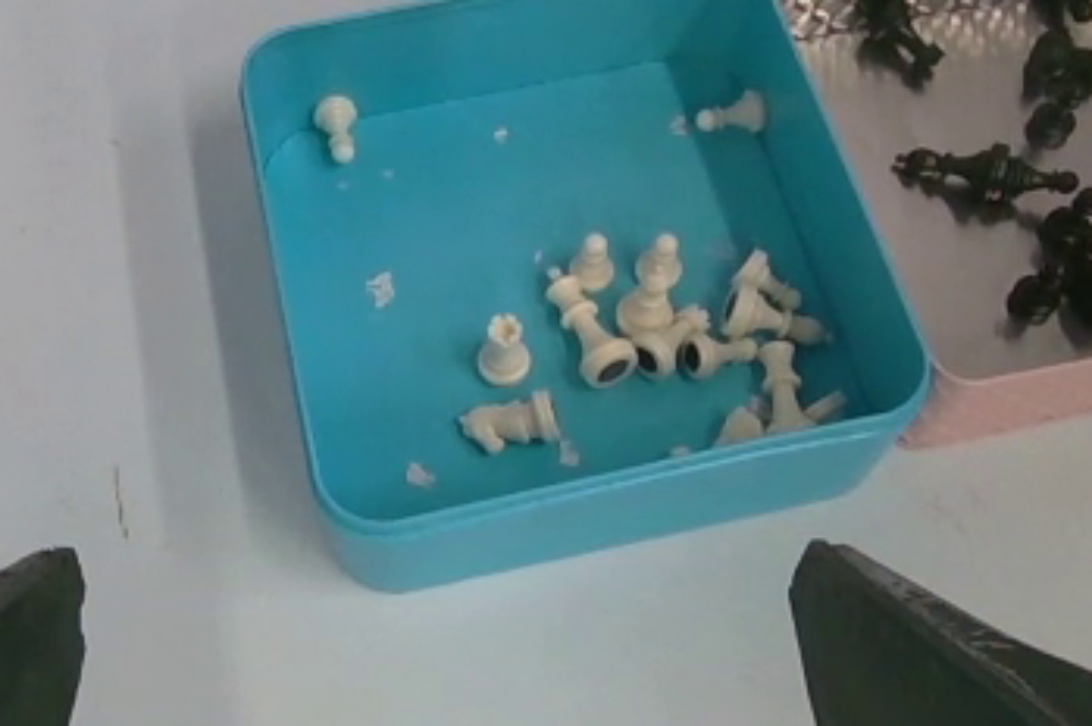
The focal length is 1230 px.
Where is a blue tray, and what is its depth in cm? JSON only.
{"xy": [524, 129], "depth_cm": 45.8}
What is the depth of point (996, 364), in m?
0.411
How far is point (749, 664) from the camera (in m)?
0.375
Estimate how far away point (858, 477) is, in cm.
38.1
